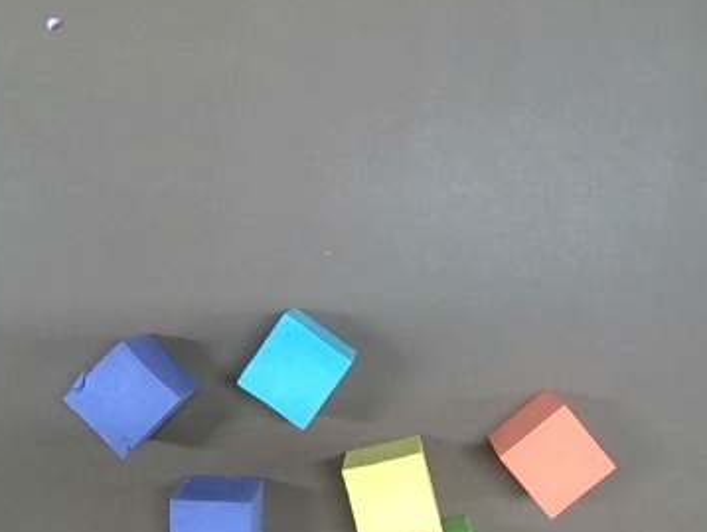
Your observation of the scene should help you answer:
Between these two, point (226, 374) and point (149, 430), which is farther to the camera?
point (226, 374)

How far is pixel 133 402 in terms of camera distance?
1.733 ft

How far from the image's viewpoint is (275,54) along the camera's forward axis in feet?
1.92

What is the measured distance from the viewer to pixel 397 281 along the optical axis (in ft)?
1.92

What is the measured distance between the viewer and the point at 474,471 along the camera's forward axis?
0.58 meters

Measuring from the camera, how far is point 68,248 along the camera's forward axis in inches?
23.57

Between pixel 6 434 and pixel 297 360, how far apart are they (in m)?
0.26

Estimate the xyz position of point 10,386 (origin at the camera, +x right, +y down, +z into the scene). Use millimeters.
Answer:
(-268, 95, 603)

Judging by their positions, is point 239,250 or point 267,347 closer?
point 267,347

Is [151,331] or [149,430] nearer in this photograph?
[149,430]

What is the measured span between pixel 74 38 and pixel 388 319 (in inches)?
12.43

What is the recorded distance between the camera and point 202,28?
588 millimetres

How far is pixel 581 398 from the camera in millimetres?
577

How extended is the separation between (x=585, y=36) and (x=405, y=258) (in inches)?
8.27

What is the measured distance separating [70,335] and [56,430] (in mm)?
77

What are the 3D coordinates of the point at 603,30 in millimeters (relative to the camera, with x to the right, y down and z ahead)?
(185, -173, 569)

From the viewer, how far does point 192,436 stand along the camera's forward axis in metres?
0.60

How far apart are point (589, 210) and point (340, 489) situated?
28.8cm

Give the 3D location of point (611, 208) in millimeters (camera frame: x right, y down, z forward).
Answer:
(194, -43, 572)

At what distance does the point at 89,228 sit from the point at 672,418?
472 millimetres

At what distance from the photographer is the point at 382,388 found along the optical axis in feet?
1.93
